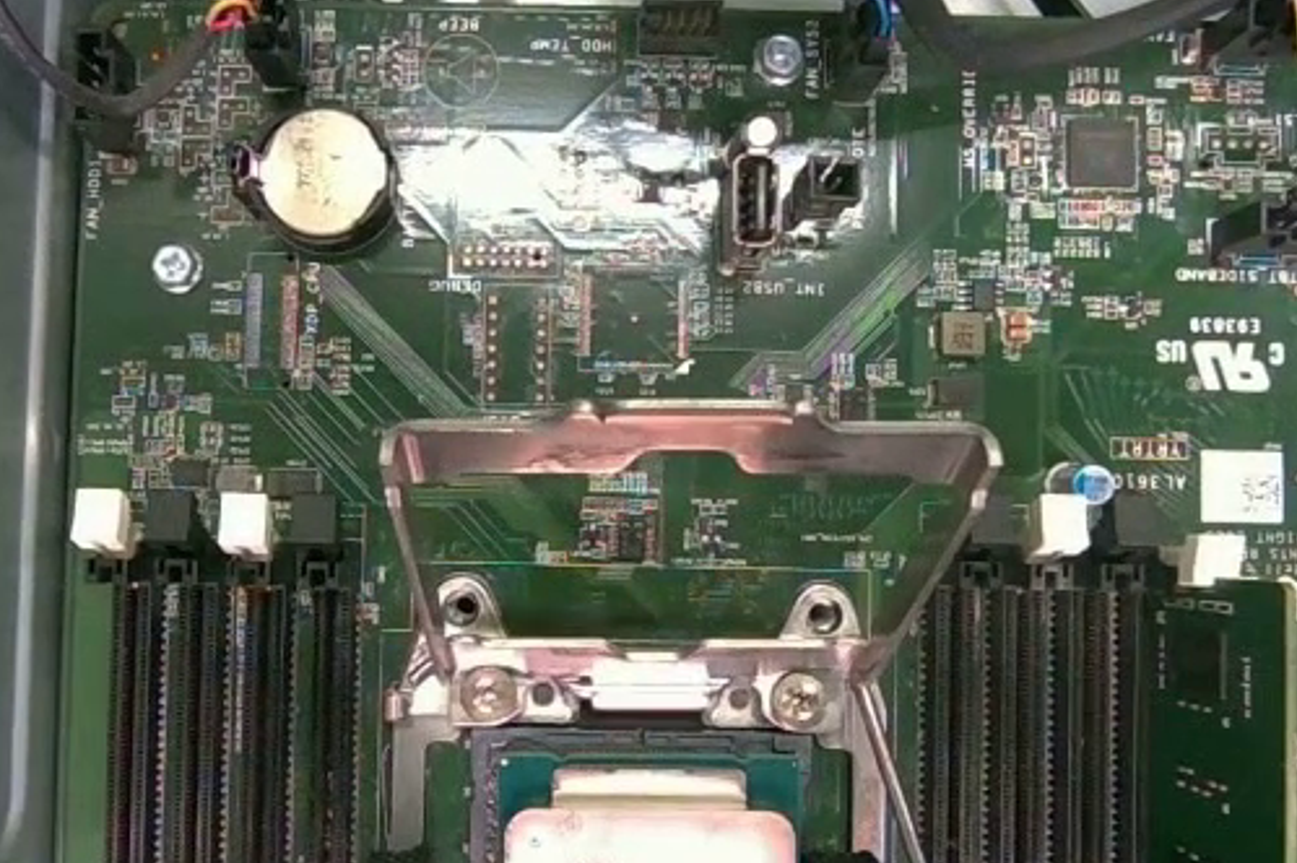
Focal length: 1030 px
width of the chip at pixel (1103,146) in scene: 0.4 in
